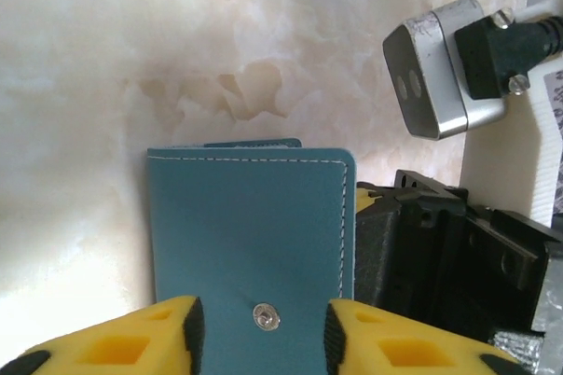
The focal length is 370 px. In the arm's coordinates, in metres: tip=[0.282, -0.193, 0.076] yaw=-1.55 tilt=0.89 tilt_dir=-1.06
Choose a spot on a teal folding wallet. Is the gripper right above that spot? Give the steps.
Teal folding wallet: pixel (249, 226)
Spot straight below the gripper: (179, 280)
Error right in the picture: about 0.007 m
Error up in the picture: about 0.021 m
Picture right, in the arm's axes = (cos(yaw), sin(yaw)) = (cos(-1.55), sin(-1.55)) = (0.021, -1.000)
Picture up, in the arm's axes = (-sin(yaw), cos(yaw)) = (1.000, 0.021)
Move = error right * picture right + error up * picture up = 0.007 * (0.021, -1.000) + 0.021 * (1.000, 0.021) = (0.021, -0.007) m
Goal = tip + move = (0.282, -0.193) + (0.021, -0.007) = (0.303, -0.200) m
Distance to move = sqrt(0.021^2 + (-0.007)^2) = 0.022 m
Lined up (within 0.02 m)? 0.022 >= 0.02, so no
